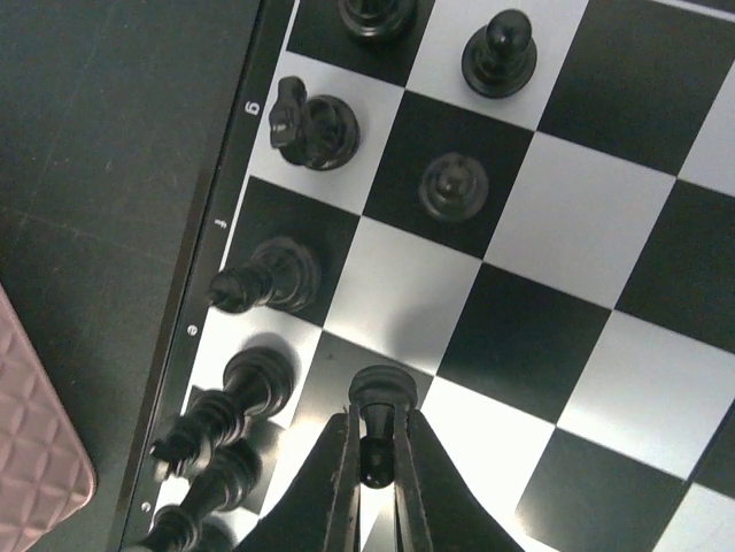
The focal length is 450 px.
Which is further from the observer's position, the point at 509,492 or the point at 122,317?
the point at 122,317

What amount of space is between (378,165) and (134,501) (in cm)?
13.2

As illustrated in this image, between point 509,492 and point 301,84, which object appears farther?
point 509,492

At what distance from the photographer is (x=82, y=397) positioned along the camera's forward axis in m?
0.162

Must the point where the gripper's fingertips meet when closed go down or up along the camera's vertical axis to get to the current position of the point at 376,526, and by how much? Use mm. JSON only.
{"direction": "down", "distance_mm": 36}

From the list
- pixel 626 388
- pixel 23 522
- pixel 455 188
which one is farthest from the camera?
pixel 23 522

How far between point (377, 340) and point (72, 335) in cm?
11.5

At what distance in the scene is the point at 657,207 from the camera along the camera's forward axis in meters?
0.098

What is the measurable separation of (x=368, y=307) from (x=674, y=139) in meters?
0.078

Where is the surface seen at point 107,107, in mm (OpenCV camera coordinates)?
(-81, -54, 141)

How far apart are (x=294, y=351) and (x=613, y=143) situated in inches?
3.61

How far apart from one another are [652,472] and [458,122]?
0.095 metres

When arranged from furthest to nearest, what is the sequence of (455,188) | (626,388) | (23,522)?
1. (23,522)
2. (626,388)
3. (455,188)

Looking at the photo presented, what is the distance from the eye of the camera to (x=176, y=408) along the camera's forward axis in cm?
13.4

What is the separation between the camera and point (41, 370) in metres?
0.162

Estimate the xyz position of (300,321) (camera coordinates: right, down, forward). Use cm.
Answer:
(-1.7, 1.2, 12.0)

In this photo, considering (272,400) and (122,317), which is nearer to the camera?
(272,400)

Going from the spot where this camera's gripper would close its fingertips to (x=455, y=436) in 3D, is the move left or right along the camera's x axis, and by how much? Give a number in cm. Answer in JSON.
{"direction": "right", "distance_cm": 2.1}

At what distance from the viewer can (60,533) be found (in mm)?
174

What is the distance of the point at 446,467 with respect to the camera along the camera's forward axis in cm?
6.6

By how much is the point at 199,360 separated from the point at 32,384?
0.251ft

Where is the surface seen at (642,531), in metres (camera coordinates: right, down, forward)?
(0.069, 0.062, 0.109)

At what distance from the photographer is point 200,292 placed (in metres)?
0.126

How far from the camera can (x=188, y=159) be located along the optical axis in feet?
0.452

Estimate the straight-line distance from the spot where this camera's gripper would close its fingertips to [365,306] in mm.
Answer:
33

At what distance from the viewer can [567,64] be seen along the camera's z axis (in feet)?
0.319

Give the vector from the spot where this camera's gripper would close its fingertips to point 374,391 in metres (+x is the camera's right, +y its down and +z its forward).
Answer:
(0.000, -0.008, 0.003)
